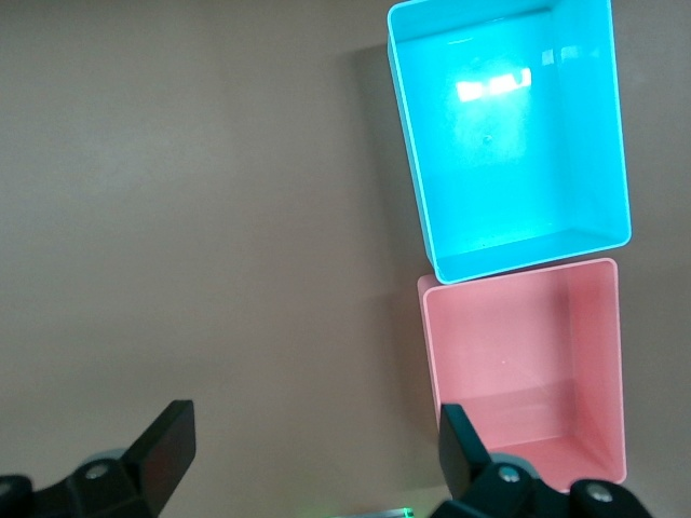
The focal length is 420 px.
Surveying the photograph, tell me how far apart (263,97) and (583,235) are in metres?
0.47

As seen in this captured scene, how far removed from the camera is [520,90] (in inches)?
21.98

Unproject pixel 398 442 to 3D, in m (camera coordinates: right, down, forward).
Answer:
(0.080, 0.286, 0.653)

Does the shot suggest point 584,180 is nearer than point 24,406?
Yes

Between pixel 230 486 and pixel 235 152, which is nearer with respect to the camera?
pixel 235 152

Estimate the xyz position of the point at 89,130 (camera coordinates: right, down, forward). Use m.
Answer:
(-0.352, -0.178, 0.562)

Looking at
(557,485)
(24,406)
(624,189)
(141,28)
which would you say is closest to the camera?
(624,189)

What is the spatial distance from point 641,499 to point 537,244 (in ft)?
1.56

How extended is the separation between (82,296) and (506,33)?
694mm

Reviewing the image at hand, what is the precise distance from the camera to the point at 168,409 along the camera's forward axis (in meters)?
0.14

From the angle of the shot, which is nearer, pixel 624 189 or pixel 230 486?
pixel 624 189

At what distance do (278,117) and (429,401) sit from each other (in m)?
0.47

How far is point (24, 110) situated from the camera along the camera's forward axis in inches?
21.95

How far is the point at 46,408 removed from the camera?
2.091 ft

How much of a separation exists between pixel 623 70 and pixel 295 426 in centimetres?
68.8

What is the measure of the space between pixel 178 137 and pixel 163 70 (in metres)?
0.09

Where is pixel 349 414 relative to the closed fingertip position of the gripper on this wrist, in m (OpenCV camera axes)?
(0.013, 0.178, 0.479)

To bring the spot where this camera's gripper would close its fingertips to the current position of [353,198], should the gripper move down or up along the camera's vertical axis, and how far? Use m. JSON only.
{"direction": "up", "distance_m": 0.147}

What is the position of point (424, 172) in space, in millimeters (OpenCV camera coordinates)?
(106, -123, 578)

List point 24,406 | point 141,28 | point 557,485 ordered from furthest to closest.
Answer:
point 24,406
point 557,485
point 141,28

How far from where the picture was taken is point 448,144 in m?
0.57

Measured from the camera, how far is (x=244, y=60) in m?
0.55

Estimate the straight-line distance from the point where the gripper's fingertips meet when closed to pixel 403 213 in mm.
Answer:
450

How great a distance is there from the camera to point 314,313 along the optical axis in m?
0.61

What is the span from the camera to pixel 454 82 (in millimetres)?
556

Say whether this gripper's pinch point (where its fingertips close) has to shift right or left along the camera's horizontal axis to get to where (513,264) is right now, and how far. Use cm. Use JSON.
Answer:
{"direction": "right", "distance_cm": 21.3}

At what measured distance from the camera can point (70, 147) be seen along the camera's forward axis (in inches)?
22.30
